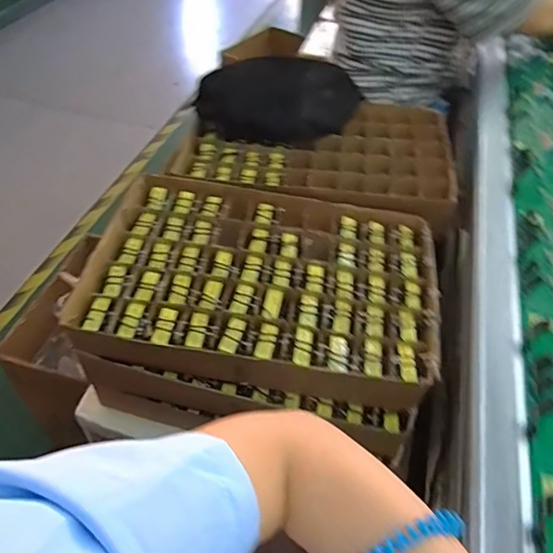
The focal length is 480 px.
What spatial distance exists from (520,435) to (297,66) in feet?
1.970

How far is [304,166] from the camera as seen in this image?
27.25 inches

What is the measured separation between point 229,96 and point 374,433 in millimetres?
526

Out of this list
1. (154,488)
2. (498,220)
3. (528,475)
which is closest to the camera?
(154,488)

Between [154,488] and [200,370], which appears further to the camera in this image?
[200,370]

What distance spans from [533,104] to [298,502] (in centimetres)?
82.7

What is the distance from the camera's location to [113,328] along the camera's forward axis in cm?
52.1

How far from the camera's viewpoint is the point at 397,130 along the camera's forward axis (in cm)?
76.6

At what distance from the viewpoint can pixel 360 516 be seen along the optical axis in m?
0.252

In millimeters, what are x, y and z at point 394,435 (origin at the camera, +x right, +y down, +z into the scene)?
(128, 173, 520)

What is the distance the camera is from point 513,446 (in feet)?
1.354

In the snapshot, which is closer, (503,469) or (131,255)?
(503,469)

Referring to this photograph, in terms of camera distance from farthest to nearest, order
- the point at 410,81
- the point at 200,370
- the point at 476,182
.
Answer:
the point at 410,81 > the point at 476,182 > the point at 200,370

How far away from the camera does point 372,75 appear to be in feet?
3.436

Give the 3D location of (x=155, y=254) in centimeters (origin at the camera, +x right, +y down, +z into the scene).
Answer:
(-14.8, -2.8, 58.5)

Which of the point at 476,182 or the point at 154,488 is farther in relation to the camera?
the point at 476,182

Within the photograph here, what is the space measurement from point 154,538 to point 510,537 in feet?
0.977

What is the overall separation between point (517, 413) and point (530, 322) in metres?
0.114

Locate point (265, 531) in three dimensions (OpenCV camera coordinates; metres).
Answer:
(-0.006, 0.145, 0.271)

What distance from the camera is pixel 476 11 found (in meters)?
0.906

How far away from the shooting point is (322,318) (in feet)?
1.744

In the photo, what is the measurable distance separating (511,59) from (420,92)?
0.609 feet

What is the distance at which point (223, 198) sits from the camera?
2.140 ft
